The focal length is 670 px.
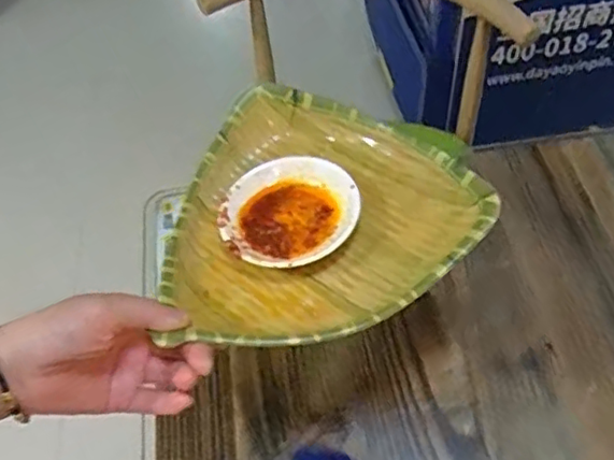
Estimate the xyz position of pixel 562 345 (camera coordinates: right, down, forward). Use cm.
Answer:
(22.1, 10.0, 58.2)

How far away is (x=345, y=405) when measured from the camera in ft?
1.851

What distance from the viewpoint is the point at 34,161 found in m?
2.014

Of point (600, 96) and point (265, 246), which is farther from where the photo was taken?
point (600, 96)

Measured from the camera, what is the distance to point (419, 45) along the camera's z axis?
1473 mm

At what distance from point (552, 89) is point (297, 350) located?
3.537ft

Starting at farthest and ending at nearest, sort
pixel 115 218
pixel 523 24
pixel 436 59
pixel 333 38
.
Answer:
1. pixel 115 218
2. pixel 333 38
3. pixel 436 59
4. pixel 523 24

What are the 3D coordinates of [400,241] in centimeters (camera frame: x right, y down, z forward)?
(6.5, 0.8, 46.8)

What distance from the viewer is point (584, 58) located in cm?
137.6

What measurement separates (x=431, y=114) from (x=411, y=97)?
9.6 cm

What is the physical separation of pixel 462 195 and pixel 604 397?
0.232 m

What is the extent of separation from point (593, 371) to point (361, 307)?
0.827ft

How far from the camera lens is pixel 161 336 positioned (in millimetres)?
406

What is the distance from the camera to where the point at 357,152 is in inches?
20.53

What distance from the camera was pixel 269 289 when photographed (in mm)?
465

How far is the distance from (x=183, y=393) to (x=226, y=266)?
0.347 ft

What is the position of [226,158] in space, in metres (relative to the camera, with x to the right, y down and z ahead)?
(-0.064, -0.056, 0.532)

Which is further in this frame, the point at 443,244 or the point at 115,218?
the point at 115,218

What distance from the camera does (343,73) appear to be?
5.665ft

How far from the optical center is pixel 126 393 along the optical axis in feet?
1.395

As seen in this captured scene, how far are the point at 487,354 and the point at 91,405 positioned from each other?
1.108ft

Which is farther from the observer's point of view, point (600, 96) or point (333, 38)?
point (333, 38)

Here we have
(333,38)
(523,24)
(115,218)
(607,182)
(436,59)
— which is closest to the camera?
(607,182)
